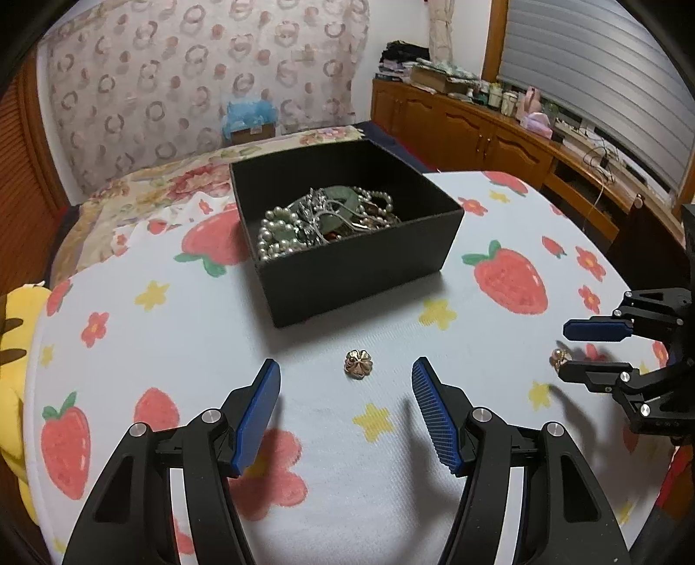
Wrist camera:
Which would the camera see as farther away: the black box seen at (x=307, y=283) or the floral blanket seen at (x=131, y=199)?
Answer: The floral blanket.
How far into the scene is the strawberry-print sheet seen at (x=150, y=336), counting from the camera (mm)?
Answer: 146 mm or so.
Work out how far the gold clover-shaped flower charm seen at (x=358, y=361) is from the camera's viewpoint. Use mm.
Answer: Estimated at 142 mm.
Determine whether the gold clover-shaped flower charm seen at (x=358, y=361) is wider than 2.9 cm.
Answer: nope
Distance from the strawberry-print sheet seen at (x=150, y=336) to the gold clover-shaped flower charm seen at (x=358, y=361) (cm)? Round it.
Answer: Estimated: 14 cm.
